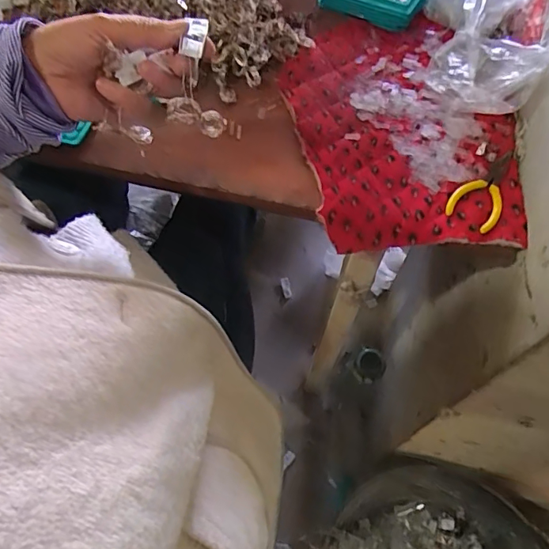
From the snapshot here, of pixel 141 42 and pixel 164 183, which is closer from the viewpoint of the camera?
pixel 141 42

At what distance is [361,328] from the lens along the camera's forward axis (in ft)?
3.860

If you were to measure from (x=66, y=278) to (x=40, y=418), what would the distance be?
0.304 ft

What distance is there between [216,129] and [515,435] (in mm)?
576

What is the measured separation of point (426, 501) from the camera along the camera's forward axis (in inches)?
36.26

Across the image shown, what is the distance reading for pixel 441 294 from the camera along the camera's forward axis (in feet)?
2.440

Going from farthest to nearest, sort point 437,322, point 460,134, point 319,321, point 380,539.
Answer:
point 319,321 → point 380,539 → point 437,322 → point 460,134

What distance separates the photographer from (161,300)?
33.3cm

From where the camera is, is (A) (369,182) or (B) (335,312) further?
(B) (335,312)

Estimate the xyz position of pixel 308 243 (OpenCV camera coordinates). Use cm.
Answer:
(9.7, -8.8, 133.8)

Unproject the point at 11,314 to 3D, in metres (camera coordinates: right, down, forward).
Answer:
(-0.137, 0.021, 0.248)

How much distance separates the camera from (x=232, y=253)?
2.407ft

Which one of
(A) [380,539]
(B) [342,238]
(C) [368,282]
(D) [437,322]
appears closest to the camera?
(B) [342,238]

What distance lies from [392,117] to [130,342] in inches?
16.98

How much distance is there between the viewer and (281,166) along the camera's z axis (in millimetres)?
539

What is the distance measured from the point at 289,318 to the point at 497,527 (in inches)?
25.53

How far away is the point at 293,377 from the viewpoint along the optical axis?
3.857ft

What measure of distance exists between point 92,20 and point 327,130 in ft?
0.936

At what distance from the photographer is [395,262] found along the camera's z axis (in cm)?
132.7

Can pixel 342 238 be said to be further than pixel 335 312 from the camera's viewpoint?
No

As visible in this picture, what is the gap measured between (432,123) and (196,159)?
283 millimetres

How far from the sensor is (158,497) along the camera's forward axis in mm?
264

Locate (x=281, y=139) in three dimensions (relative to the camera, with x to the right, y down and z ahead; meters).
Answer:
(0.008, -0.158, 0.558)
